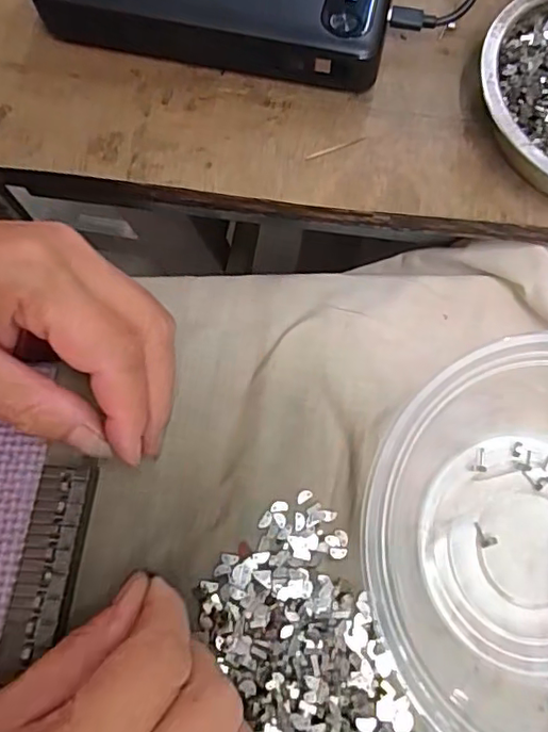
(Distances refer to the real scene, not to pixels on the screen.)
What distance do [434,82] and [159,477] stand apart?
0.708ft

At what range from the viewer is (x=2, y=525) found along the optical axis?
254 mm

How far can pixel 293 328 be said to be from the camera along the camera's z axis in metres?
0.268

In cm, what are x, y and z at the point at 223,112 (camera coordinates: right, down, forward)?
(-2.2, -11.7, 27.0)

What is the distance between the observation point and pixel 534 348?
203 mm

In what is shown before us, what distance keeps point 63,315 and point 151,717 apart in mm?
118

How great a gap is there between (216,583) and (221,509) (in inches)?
1.01

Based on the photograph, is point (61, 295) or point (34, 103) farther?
point (34, 103)

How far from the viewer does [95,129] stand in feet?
0.885

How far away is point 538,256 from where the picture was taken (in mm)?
259

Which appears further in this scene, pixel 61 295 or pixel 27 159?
pixel 27 159

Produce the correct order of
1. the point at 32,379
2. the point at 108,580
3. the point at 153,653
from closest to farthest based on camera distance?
the point at 153,653, the point at 32,379, the point at 108,580

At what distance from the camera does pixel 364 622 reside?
0.230 meters

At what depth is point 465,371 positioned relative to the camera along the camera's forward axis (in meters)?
0.204

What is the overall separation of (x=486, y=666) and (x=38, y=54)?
322mm

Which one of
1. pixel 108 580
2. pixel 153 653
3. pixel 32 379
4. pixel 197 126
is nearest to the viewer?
pixel 153 653

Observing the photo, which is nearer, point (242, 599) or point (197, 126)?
point (242, 599)

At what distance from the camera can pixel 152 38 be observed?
26.9 cm

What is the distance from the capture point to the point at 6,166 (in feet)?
0.884

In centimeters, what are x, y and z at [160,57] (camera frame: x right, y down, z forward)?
(-5.2, -14.7, 27.9)

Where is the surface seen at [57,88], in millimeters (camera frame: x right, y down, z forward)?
(-97, -129, 280)

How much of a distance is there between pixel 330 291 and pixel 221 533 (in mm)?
113

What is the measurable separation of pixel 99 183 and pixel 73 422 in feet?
0.355
